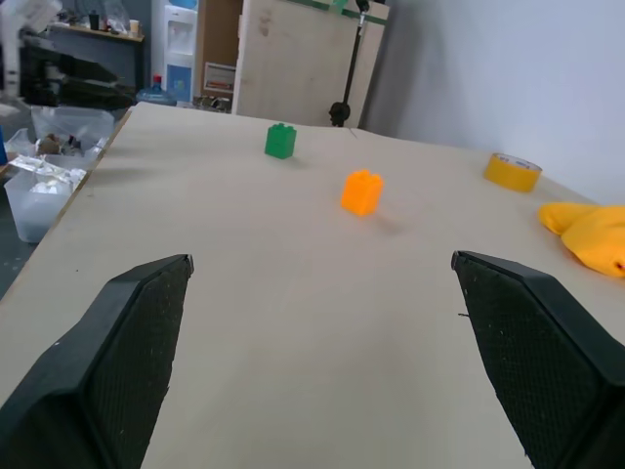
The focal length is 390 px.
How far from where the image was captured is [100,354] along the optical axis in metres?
0.059

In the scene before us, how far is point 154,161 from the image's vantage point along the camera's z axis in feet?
1.485

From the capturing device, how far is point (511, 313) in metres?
0.077

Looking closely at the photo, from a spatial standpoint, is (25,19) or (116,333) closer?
(116,333)

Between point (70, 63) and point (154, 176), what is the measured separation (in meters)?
0.135

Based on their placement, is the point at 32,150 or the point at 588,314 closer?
the point at 588,314

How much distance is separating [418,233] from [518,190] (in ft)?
1.195

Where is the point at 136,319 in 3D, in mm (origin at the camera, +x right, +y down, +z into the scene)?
(-31, 16, 69)

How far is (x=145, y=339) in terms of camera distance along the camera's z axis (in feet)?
0.240

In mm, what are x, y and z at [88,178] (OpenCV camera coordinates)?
(-219, -55, 381)

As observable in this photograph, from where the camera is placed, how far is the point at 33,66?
1.140 feet

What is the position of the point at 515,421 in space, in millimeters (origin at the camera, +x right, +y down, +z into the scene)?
(41, 37, 76)

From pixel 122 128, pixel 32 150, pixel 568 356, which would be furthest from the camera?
pixel 32 150

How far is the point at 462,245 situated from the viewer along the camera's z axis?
419 mm

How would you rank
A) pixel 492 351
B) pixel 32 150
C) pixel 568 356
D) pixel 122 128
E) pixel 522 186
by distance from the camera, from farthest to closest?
pixel 32 150, pixel 522 186, pixel 122 128, pixel 492 351, pixel 568 356

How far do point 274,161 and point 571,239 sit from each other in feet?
1.266

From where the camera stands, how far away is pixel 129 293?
0.237 feet

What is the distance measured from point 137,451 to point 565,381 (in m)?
0.075

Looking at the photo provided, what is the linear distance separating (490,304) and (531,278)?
0.043 ft

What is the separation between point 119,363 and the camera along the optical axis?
0.063 metres

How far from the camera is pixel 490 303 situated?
86 mm

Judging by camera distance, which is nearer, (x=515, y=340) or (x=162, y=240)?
(x=515, y=340)
